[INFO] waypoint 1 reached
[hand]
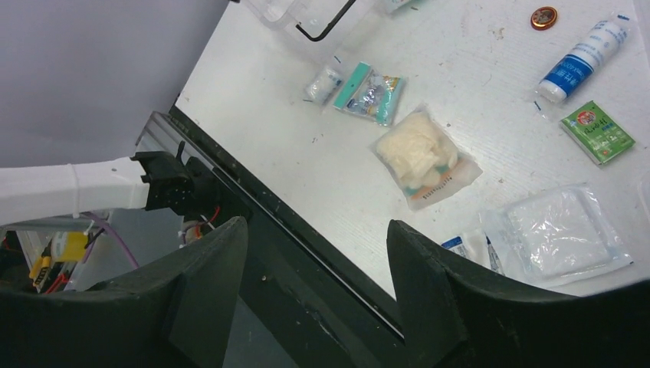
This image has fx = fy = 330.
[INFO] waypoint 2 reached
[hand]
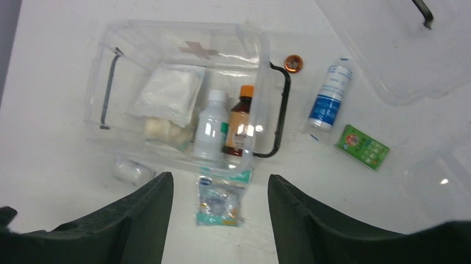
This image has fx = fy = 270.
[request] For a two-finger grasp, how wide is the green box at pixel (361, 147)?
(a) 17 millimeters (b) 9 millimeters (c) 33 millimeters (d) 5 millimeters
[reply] (c)
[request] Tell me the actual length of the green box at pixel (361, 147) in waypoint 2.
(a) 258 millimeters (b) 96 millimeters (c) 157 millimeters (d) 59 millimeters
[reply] (d)
